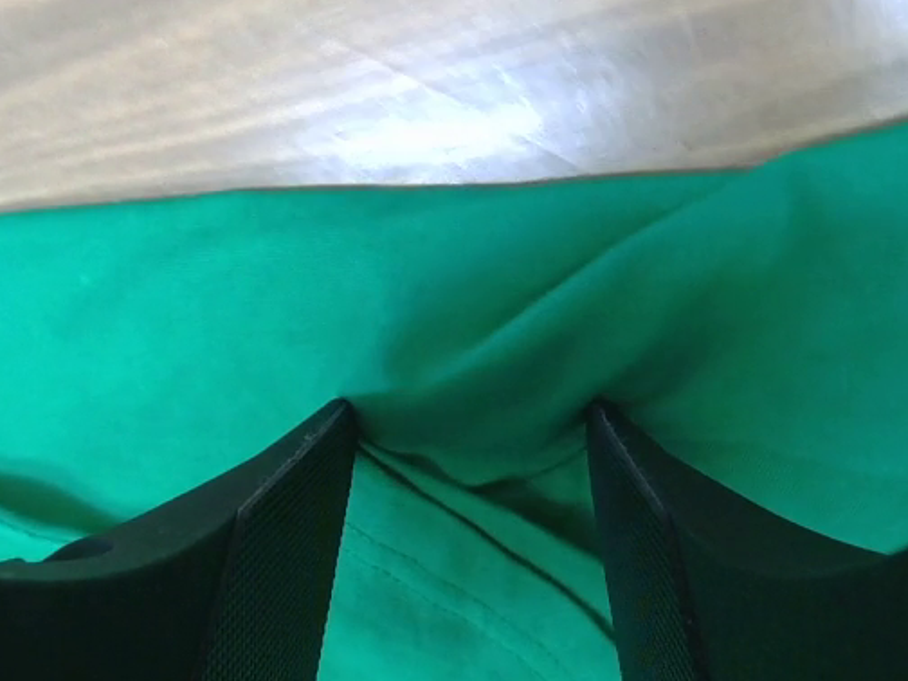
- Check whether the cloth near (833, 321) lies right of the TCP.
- Yes.
